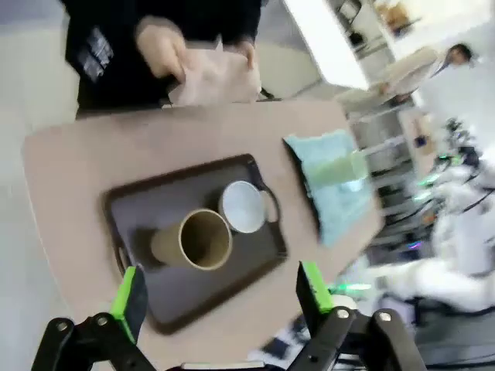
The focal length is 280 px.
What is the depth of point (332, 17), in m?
1.556
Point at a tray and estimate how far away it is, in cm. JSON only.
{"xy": [143, 206], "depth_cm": 51.2}
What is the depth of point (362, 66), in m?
3.743
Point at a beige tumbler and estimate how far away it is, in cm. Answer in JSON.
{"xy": [198, 243], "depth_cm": 48.0}
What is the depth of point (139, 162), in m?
0.526
